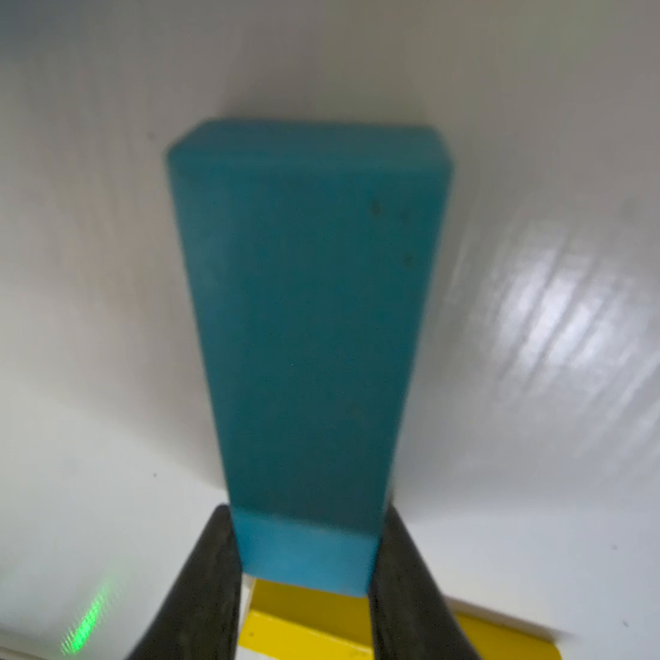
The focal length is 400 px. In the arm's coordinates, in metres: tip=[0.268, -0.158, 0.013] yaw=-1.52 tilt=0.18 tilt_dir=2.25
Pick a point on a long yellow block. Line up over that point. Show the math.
Long yellow block: at (301, 623)
Going straight down, the gripper lands at: (306, 526)
Error right in the picture ≈ 0.000 m
Error up in the picture ≈ -0.027 m
Picture right, in the arm's axes = (cos(yaw), sin(yaw)) = (cos(-1.52), sin(-1.52)) = (0.051, -0.999)
Picture up, in the arm's axes = (-sin(yaw), cos(yaw)) = (0.999, 0.051)
Move = error right * picture right + error up * picture up = 0.000 * (0.051, -0.999) + (-0.027) * (0.999, 0.051) = (-0.027, -0.001) m
Target = tip + move = (0.268, -0.158) + (-0.027, -0.001) = (0.241, -0.159) m
Length of the move = sqrt((-0.027)^2 + (-0.001)^2) = 0.027 m
Already lined up (within 0.02 m)? 0.027 >= 0.02, so no
